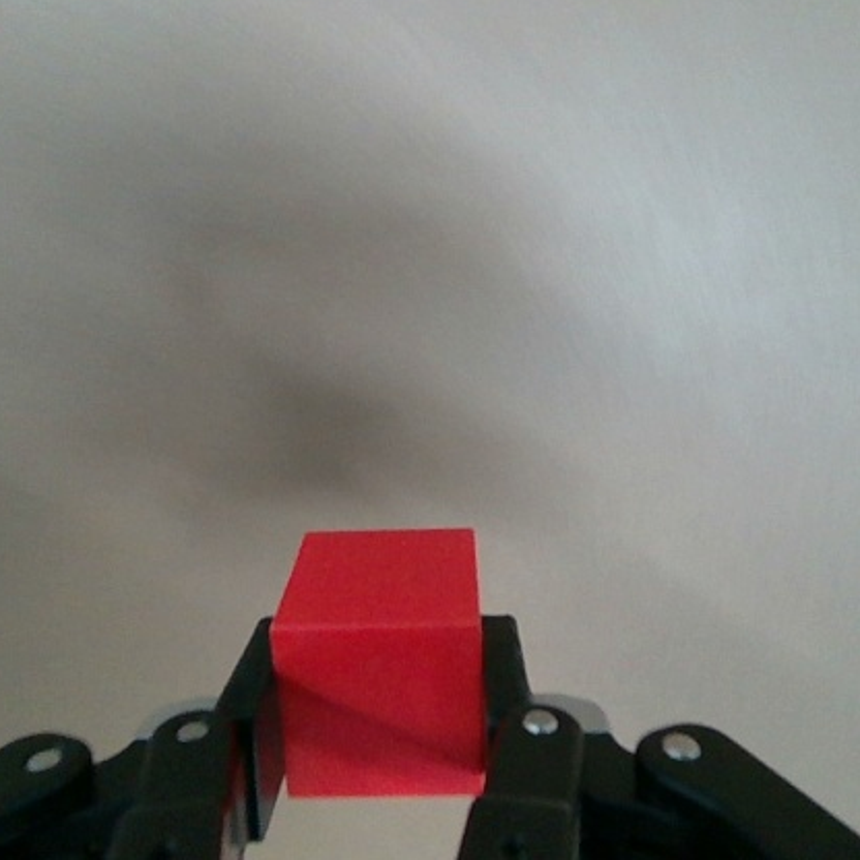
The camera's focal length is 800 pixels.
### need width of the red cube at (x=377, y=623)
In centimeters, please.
3.2

